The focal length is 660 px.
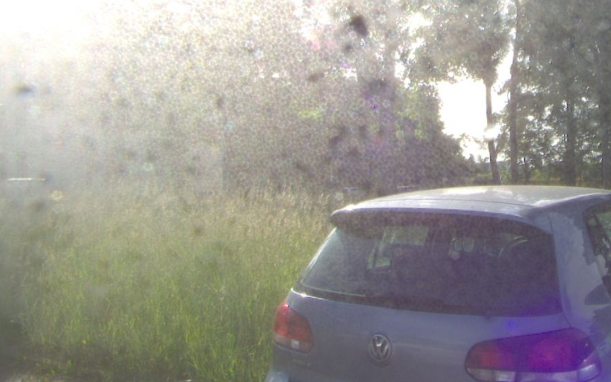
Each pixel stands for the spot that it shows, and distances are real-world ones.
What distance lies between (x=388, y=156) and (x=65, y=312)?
53.5ft

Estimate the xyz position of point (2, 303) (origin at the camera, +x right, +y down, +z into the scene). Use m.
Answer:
(-2.70, 0.99, 6.72)

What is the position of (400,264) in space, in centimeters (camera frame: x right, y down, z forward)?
(43, 32, 295)

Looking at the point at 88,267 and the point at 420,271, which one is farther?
the point at 88,267

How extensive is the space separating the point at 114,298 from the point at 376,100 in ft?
52.6

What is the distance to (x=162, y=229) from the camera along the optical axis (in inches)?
261

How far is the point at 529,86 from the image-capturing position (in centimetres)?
5096

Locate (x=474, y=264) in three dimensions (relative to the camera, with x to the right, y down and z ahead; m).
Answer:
(0.76, 0.32, 2.88)

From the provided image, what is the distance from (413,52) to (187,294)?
759 inches

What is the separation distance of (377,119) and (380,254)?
21069 millimetres

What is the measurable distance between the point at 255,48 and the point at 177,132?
8739 millimetres

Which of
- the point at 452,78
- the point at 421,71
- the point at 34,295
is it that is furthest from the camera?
the point at 421,71

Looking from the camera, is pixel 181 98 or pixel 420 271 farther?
pixel 181 98

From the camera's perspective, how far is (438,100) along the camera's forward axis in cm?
2229

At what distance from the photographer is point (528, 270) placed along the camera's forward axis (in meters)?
2.74

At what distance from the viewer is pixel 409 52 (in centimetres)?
2386

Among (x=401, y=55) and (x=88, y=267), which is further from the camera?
(x=401, y=55)

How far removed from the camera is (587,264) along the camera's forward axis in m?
2.61

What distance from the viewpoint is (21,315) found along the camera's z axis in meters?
6.15

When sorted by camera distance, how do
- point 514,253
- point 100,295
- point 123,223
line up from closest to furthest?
point 514,253 → point 100,295 → point 123,223

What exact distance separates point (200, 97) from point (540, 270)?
27698 mm

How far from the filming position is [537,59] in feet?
166

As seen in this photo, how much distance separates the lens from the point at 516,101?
4689 centimetres
